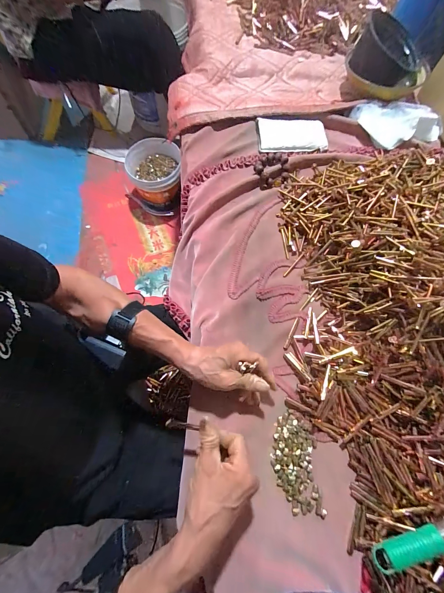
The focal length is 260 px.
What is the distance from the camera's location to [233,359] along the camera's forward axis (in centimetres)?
37.8

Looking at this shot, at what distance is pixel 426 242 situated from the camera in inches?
16.76

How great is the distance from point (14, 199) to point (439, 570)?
154.1cm

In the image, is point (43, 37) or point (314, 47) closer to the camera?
point (314, 47)

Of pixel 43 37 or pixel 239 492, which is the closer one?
pixel 239 492

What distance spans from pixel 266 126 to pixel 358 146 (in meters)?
0.229

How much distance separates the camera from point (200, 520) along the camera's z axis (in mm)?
277

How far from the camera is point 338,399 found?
401 mm

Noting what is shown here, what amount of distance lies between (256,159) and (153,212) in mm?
590

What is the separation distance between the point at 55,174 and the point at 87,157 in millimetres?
151

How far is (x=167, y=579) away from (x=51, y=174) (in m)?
1.336

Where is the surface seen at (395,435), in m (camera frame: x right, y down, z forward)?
(0.267, 0.214, 0.397)

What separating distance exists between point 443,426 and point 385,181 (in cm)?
41.6

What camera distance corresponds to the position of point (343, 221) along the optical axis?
0.486 metres

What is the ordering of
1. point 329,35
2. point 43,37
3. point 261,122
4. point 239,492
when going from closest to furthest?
point 239,492 → point 261,122 → point 329,35 → point 43,37

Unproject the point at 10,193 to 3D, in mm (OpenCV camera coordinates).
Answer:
(-874, -424, 1067)

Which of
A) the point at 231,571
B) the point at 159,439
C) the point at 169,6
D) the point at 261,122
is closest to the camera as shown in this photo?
the point at 231,571

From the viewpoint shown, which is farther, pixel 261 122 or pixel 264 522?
pixel 261 122

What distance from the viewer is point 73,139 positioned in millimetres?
1136

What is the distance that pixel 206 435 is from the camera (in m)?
0.329

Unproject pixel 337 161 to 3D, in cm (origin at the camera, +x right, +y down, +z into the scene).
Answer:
(25.5, -29.5, 56.7)

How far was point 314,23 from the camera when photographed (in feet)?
2.310

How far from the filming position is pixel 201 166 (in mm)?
569
